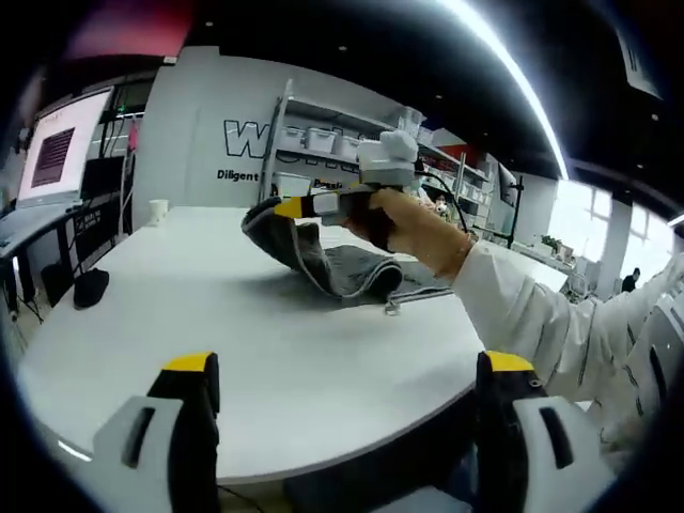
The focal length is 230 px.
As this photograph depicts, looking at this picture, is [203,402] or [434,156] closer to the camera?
[203,402]

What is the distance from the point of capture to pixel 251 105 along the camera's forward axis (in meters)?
2.161

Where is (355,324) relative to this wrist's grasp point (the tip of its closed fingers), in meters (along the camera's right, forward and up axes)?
(0.015, 0.183, -0.044)

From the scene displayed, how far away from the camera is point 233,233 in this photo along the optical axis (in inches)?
24.76

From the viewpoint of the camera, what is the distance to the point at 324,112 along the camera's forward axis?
2.294 meters

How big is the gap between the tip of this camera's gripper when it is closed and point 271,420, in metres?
0.103

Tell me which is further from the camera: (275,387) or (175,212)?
(175,212)

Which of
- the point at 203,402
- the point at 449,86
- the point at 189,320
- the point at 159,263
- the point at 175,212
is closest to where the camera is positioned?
the point at 203,402

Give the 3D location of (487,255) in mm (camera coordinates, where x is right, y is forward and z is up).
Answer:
(148, 203, 1)

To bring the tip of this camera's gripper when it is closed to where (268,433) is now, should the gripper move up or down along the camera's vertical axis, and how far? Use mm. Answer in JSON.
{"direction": "down", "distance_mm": 87}

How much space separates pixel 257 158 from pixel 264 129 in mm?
391

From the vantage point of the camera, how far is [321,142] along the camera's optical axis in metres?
2.183

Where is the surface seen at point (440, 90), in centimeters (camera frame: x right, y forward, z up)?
(137.3, 240.6, 242.0)

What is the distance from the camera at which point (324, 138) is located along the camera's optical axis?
2.168 m

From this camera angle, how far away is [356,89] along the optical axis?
8.859 feet

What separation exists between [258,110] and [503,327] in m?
3.066

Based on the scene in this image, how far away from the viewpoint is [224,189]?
2.397 meters

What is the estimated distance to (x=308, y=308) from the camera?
324 mm

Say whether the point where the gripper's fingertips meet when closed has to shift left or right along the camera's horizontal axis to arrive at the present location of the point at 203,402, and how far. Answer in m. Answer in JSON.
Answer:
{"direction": "left", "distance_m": 0.054}

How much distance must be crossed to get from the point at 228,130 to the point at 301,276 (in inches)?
105.70

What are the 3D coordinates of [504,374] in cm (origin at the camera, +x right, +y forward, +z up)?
(7.0, 7.1, -5.2)

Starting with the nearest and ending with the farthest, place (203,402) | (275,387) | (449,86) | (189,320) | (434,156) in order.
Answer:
1. (203,402)
2. (275,387)
3. (189,320)
4. (449,86)
5. (434,156)

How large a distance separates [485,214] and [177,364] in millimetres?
5409

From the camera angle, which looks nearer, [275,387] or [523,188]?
[275,387]

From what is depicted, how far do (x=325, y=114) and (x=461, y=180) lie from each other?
2.487 meters

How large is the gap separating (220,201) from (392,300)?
2.718m

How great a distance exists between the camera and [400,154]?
0.245 meters
